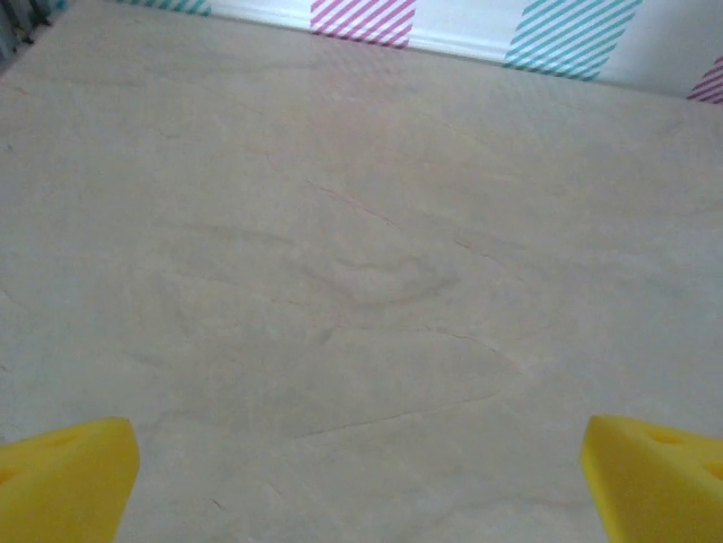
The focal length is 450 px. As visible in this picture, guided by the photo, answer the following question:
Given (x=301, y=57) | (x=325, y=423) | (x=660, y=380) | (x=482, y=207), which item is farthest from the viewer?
(x=301, y=57)

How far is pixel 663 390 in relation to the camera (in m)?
0.233

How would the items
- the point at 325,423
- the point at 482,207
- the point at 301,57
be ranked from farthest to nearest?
the point at 301,57 > the point at 482,207 > the point at 325,423

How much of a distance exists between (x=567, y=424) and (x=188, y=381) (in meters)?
0.184

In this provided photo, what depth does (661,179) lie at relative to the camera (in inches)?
13.03

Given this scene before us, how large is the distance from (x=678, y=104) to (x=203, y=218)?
16.35 inches

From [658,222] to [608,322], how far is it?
10.4 centimetres

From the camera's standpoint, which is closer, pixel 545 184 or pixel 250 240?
pixel 250 240

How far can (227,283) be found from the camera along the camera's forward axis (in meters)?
0.239

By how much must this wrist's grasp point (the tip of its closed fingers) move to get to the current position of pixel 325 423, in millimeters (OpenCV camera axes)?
(-14, 34, 111)

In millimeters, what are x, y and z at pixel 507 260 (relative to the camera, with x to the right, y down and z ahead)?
(93, -7, 270)

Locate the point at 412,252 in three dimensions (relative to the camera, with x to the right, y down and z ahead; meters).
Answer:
(0.034, -0.012, 0.265)

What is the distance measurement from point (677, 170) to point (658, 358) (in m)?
0.178

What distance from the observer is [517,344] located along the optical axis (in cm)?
23.9

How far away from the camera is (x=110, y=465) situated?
8.5 centimetres

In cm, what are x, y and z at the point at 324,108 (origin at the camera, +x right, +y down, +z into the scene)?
(-2.3, -12.3, 33.1)

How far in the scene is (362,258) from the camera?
0.847 ft

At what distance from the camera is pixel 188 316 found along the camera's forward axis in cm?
22.6

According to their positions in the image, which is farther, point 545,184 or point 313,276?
point 545,184

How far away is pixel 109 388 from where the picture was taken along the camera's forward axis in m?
0.201

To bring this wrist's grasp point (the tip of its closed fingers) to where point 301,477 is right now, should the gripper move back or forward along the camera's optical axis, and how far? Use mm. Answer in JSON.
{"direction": "forward", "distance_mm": 97}

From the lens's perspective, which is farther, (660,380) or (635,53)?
(635,53)

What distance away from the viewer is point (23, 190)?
257mm

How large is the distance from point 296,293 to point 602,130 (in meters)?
0.289

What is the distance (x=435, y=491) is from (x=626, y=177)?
27.1 cm

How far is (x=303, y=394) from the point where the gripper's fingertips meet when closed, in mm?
122

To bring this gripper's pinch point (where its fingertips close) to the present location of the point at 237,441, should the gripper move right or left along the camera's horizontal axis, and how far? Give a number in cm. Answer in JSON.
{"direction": "left", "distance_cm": 5.3}
